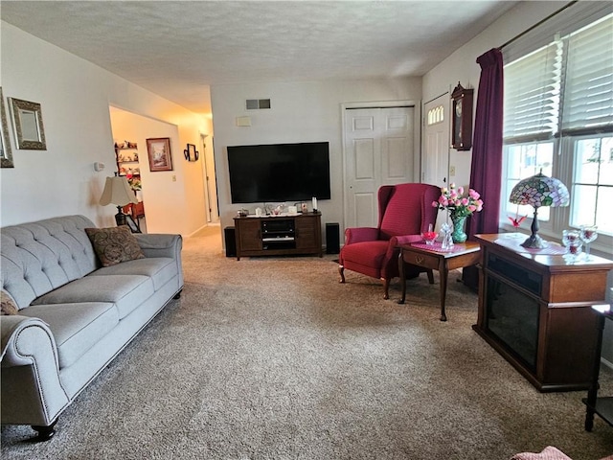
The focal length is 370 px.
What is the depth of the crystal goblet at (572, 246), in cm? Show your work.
Opposite edges: (571, 229), (575, 262)
Real size: about 18.2 cm
Apparent size = sqrt((575 - 571)^2 + (262 - 229)^2) = 33 px
Depth = focal length * real size / apparent size = 370 * 18.2 / 33 = 204.1 cm
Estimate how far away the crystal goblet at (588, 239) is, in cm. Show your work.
Opposite edges: (586, 226), (587, 256)
Real size: about 16.5 cm
Apparent size = sqrt((587 - 586)^2 + (256 - 226)^2) = 30 px
Depth = focal length * real size / apparent size = 370 * 16.5 / 30 = 203.5 cm
